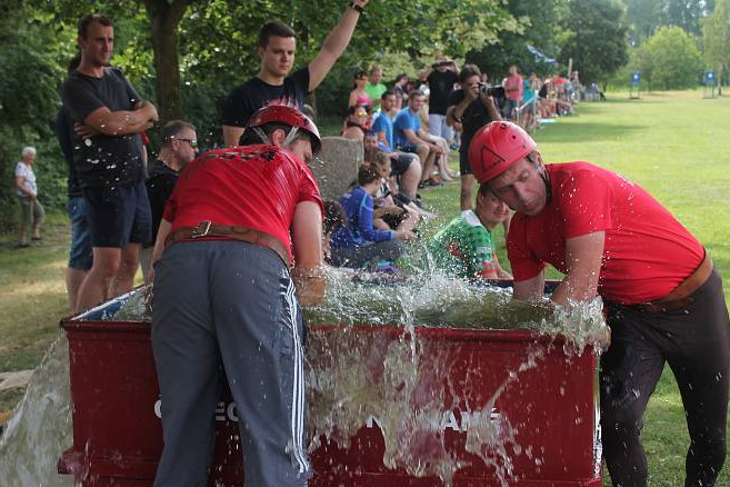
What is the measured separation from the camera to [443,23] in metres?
14.4

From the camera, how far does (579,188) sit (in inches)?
156

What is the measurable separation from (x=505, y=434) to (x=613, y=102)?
249ft

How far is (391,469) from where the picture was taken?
3747 millimetres

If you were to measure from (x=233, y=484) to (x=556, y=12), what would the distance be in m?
50.5

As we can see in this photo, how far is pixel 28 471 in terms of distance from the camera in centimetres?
466

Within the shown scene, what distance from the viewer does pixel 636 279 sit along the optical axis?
4192 millimetres

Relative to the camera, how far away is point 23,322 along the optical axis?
33.2ft

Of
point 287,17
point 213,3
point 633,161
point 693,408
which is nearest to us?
point 693,408

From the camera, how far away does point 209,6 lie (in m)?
14.0

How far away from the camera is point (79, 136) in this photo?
6.73 m

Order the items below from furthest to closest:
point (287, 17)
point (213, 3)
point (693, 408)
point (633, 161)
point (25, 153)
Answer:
1. point (633, 161)
2. point (25, 153)
3. point (213, 3)
4. point (287, 17)
5. point (693, 408)

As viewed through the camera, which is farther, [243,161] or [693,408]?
[693,408]

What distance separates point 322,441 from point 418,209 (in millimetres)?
9980

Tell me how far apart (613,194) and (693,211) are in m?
11.4

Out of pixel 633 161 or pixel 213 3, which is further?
pixel 633 161

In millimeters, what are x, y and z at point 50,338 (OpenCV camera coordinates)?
(-2849, 861, 9300)

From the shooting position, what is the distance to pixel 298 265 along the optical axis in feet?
12.6

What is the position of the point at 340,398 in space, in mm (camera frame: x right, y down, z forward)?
(-90, 567, 3782)

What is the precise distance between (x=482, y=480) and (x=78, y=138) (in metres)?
4.15

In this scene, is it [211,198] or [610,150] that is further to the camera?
[610,150]

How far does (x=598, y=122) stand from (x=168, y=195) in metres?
38.0

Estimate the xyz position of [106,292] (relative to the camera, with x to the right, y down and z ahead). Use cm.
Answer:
(-175, 33, 695)
